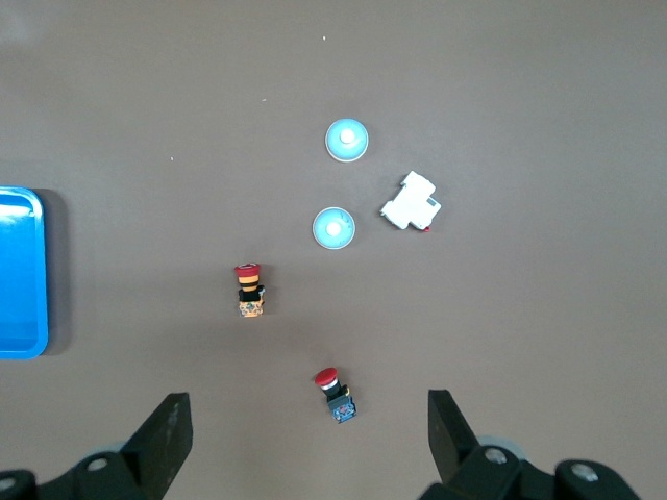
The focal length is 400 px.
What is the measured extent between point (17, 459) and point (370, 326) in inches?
24.49

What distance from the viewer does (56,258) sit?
0.630 m

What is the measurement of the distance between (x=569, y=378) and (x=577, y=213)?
0.860 feet

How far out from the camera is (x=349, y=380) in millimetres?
640

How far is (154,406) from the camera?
649 mm

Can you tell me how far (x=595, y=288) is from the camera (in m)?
0.622

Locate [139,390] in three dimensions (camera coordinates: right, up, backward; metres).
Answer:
(-0.318, -0.224, -0.646)

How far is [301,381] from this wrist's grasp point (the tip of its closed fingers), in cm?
50.2

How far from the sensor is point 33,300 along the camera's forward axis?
2.078 ft

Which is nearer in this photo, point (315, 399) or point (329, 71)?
point (329, 71)

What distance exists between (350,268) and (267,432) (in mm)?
300

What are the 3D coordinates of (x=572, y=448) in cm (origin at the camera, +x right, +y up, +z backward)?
(38.3, -31.8, -64.5)

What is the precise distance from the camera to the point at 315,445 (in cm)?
65.1

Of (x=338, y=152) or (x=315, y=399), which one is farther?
(x=315, y=399)

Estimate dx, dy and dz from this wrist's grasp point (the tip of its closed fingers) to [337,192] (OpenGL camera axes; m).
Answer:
(0.013, 0.151, -0.453)

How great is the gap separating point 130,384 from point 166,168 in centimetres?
35.2

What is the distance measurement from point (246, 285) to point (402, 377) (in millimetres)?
284

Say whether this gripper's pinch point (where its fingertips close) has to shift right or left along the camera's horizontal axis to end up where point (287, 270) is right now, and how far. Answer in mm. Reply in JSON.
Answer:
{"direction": "left", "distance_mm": 65}

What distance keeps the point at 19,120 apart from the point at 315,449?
2.270ft

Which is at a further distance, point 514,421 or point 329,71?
point 514,421

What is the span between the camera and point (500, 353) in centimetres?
63.3

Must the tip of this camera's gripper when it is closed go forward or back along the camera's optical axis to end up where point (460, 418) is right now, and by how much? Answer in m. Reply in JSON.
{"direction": "back", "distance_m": 0.037}

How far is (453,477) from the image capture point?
97mm

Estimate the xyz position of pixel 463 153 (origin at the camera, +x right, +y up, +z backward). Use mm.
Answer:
(192, 148, -608)

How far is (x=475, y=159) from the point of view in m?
0.608
